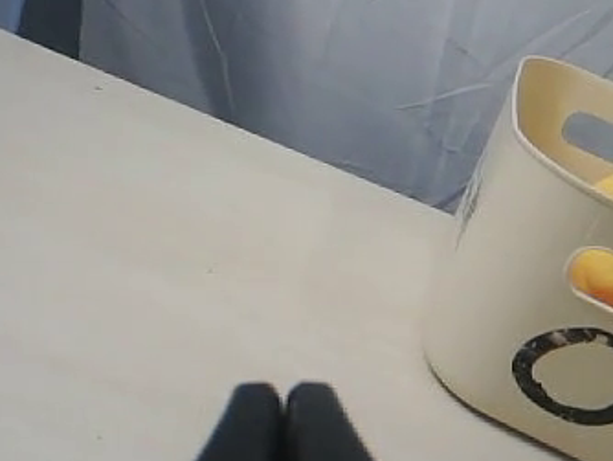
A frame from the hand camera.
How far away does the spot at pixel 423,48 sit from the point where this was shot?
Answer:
Approximately 31.9 in
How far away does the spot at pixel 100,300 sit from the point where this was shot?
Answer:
Approximately 18.0 in
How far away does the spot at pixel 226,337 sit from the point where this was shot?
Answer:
Approximately 18.5 in
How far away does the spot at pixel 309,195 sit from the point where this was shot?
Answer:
Approximately 25.4 in
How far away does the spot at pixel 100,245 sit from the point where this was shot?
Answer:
Approximately 19.6 in
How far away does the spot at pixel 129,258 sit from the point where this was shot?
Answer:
Approximately 19.6 in
